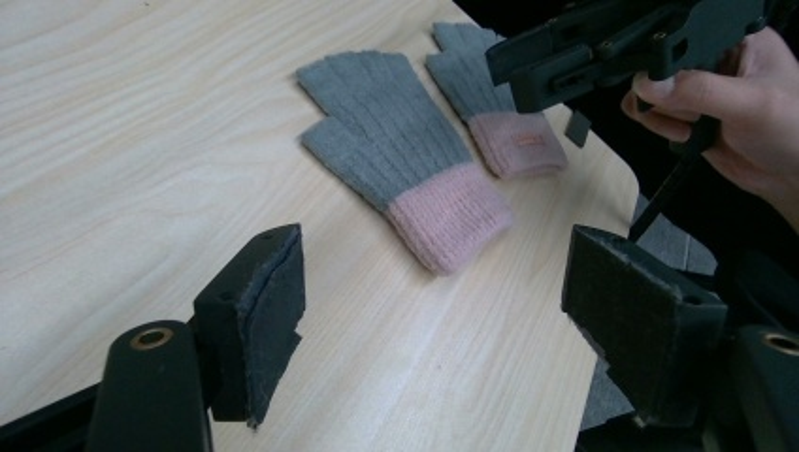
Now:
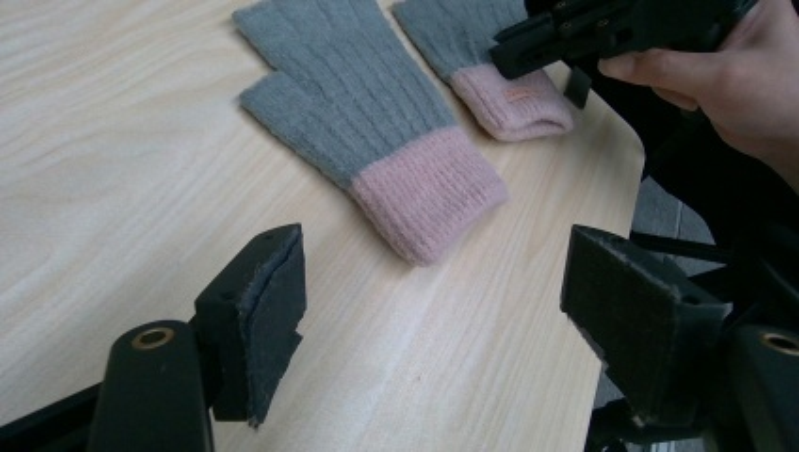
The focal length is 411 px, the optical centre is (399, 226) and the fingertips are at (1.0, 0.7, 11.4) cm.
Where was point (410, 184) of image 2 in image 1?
[434, 209]
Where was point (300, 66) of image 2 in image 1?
[347, 112]
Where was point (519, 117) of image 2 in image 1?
[523, 158]
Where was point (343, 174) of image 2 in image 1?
[382, 199]
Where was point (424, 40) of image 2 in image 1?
[450, 87]
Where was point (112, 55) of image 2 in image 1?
[207, 104]
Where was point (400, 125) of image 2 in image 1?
[426, 161]
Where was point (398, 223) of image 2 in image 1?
[425, 240]
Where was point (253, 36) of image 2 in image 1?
[311, 88]
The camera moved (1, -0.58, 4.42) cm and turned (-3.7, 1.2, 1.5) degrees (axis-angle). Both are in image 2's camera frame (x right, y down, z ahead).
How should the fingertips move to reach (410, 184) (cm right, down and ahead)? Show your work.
Same point in image 1: (434, 209)
Lens distortion: small
Without the rotation = (434, 209) rotated by (3.7, -1.2, -1.5) degrees = (425, 182)
Parallax in x = 425 - 410 = 15 px
Pixels from centre = 425 - 399 = 26 px
Depth = (focal length × move right - pixels from centre × move ahead) / parallax = (411 × 1 - 26 × 4.42) / 15 = (411 - 114.92) / 15 = 296.08 / 15 = 19.7 cm
Right of the camera = (x - centre x) × depth / focal length = (410 - 399) × 19.7 / 411 = 0.5 cm
Down from the camera = (y - centre y) × depth / focal length = (184 - 226) × 19.7 / 411 = -2.0 cm
Offset = (right, down, depth) - fingertips = (0.5, -2.0, 19.7) - (1.0, 0.7, 11.4) = (-0.5, -2.7, 8.3) cm
If I closed now, would that point be between the fingertips? no
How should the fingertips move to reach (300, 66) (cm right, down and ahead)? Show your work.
Same point in image 1: (347, 112)
Lens distortion: small
Without the rotation = (347, 112) rotated by (3.7, -1.2, -1.5) degrees = (334, 84)
Parallax in x = 334 - 300 = 34 px
Pixels from centre = 334 - 399 = -65 px
Depth = (focal length × move right - pixels from centre × move ahead) / parallax = (411 × 1 - (-65) × 4.42) / 34 = (411 - (-287.3)) / 34 = 698.3 / 34 = 20.5 cm
Right of the camera = (x - centre x) × depth / focal length = (300 - 399) × 20.5 / 411 = -4.9 cm
Down from the camera = (y - centre y) × depth / focal length = (66 - 226) × 20.5 / 411 = -8.0 cm
Offset = (right, down, depth) - fingertips = (-4.9, -8.0, 20.5) - (1.0, 0.7, 11.4) = (-5.9, -8.7, 9.1) cm
If I closed now, would that point be between the fingertips? no
